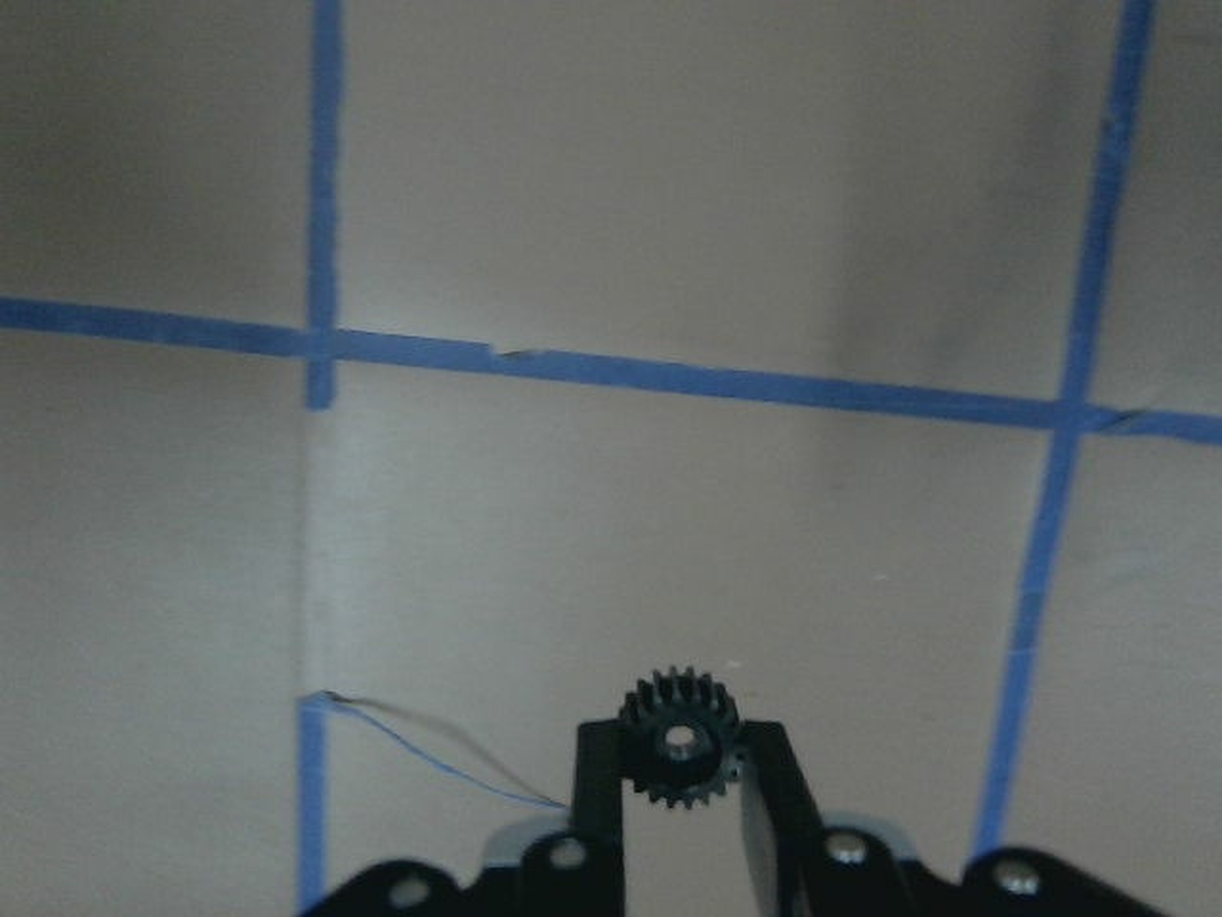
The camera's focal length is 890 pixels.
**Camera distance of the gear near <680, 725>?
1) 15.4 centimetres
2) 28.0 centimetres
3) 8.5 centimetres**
1

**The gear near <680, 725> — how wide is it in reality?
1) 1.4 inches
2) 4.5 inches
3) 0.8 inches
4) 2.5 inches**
3

